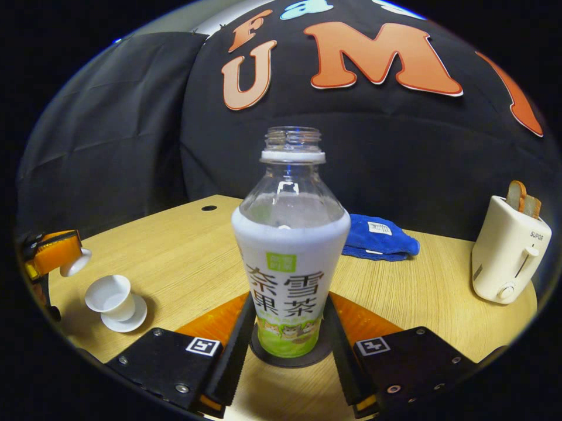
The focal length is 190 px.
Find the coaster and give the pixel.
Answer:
[322,354]

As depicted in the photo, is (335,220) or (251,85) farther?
(251,85)

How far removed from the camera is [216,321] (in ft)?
0.29

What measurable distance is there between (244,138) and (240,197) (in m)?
0.23

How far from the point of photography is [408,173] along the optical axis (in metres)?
0.31

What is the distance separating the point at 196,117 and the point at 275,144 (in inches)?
28.30

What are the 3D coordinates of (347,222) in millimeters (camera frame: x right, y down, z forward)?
(30, 6, 81)

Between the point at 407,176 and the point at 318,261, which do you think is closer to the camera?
the point at 318,261

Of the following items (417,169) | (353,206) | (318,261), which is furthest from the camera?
(353,206)

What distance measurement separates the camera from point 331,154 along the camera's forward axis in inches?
15.55

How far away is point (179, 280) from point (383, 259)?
34.4 cm

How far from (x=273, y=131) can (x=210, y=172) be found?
64.3 centimetres

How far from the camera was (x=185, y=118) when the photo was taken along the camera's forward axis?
631mm

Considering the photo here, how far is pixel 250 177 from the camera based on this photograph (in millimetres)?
577

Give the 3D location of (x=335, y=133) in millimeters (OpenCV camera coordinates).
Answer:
(118, -194, 366)

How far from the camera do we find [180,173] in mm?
751

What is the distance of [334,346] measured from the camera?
0.08m

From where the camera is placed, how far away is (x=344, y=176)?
0.40m
